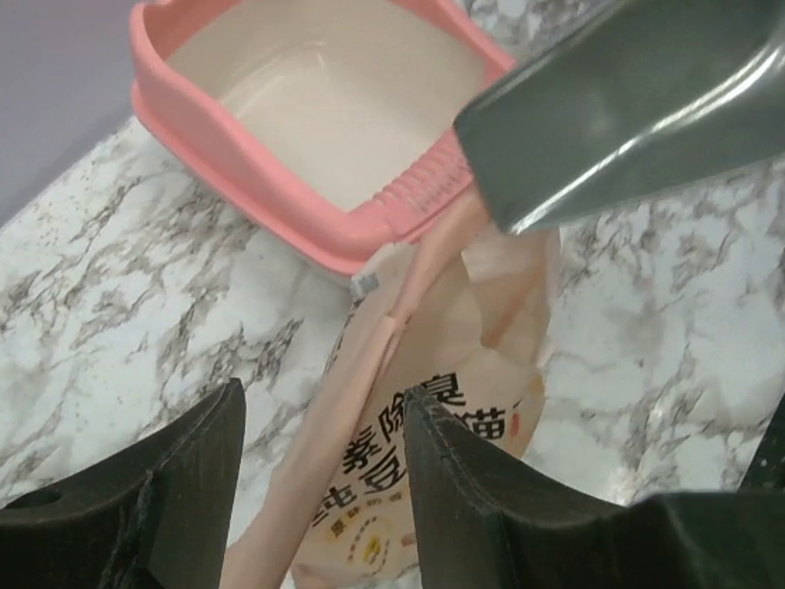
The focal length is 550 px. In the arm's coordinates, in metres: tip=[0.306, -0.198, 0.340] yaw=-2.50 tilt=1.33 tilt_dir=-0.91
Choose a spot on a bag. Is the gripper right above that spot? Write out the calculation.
Bag: at (334, 520)
Where the gripper would land: (336, 435)
Offset right in the picture: about -0.014 m
Offset up in the picture: about -0.011 m
Picture right, in the arm's axes = (cos(yaw), sin(yaw)) = (cos(-2.50), sin(-2.50)) = (-0.801, -0.598)
Picture up, in the arm's axes = (-sin(yaw), cos(yaw)) = (0.598, -0.801)
Move = offset right * picture right + offset up * picture up = -0.014 * (-0.801, -0.598) + (-0.011) * (0.598, -0.801) = (0.005, 0.017) m
Goal = tip + move = (0.306, -0.198) + (0.005, 0.017) = (0.311, -0.181) m
Length of the move = sqrt(0.005^2 + 0.017^2) = 0.018 m
Lined up (within 0.02 m)? 0.018 < 0.02, so yes
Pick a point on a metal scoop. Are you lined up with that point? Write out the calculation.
Metal scoop: at (667, 92)
Where the gripper would land: (336, 435)
Offset right in the picture: about 0.123 m
Offset up in the picture: about 0.116 m
Picture right, in the arm's axes = (cos(yaw), sin(yaw)) = (cos(-2.50), sin(-2.50)) = (-0.801, -0.598)
Picture up, in the arm's axes = (-sin(yaw), cos(yaw)) = (0.598, -0.801)
Move = offset right * picture right + offset up * picture up = 0.123 * (-0.801, -0.598) + 0.116 * (0.598, -0.801) = (-0.029, -0.166) m
Goal = tip + move = (0.306, -0.198) + (-0.029, -0.166) = (0.277, -0.364) m
Length of the move = sqrt((-0.029)^2 + (-0.166)^2) = 0.169 m
Lined up (within 0.02 m)? 0.169 >= 0.02, so no
